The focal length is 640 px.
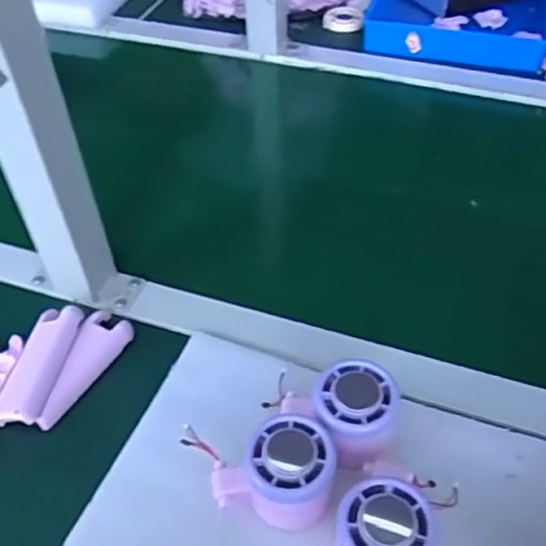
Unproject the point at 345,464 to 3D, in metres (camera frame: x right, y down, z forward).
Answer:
(0.047, 0.124, 0.412)

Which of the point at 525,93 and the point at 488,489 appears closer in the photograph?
the point at 488,489

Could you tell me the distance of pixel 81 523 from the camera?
0.414 meters

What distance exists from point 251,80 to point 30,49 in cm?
49.4

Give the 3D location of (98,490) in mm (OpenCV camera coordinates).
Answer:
(-116, 145, 427)

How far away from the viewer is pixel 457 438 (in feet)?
1.464

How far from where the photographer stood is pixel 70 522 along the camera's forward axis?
0.415 metres

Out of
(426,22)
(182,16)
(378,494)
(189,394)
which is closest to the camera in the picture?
(378,494)

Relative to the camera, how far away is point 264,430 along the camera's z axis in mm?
398

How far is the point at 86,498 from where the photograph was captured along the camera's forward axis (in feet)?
1.393

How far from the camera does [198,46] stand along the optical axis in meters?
0.917

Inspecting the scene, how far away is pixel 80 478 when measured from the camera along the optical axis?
435 millimetres

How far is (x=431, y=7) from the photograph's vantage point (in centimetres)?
87.4

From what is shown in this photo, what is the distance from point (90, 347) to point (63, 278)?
0.072m

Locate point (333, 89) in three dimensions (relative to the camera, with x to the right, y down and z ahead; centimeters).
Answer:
(9.1, -27.9, 97.7)

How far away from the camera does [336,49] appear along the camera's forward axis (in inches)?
34.07

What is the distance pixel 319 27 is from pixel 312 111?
0.422ft

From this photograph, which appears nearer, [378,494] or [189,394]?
[378,494]

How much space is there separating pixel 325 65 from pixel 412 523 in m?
0.623

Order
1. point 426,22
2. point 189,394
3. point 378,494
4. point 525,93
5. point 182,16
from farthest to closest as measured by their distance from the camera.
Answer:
point 182,16 → point 426,22 → point 525,93 → point 189,394 → point 378,494

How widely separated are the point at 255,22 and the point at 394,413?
23.12 inches

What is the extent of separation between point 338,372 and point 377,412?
0.128 ft
